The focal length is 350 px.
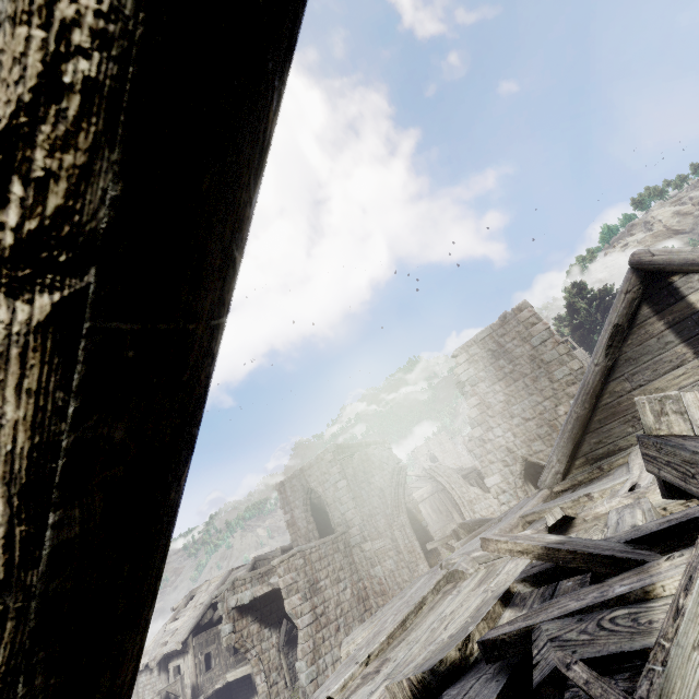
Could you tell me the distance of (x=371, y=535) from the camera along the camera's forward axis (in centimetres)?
1864

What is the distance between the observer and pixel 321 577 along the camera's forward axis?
16.8m

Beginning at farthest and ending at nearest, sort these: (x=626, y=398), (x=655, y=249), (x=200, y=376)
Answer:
(x=626, y=398) → (x=655, y=249) → (x=200, y=376)

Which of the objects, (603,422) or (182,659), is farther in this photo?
(182,659)

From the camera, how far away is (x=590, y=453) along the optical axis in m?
7.69

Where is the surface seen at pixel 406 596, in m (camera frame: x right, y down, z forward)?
(0.69, 3.00, 4.23)

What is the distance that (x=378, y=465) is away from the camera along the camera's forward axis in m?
19.3

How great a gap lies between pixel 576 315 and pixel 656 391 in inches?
2187

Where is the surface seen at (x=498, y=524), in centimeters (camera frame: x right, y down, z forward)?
(269, 316, 630)

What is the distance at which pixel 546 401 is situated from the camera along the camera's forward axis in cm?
1471

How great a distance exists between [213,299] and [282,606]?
21.9 metres

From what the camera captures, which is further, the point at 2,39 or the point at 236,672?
the point at 236,672

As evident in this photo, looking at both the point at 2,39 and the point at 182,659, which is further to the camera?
the point at 182,659

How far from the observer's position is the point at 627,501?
3682 mm

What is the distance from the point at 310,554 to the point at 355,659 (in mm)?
15805

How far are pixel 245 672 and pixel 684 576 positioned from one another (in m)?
30.2

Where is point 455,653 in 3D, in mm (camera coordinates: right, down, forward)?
(684, 1955, 2246)

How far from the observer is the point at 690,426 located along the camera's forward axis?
1952 millimetres

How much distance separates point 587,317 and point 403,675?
59.3 metres

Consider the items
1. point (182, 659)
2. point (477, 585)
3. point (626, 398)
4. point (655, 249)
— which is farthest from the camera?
point (182, 659)

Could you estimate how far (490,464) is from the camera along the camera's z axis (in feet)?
51.5

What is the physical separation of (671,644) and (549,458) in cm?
840

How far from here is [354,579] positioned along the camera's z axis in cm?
1795
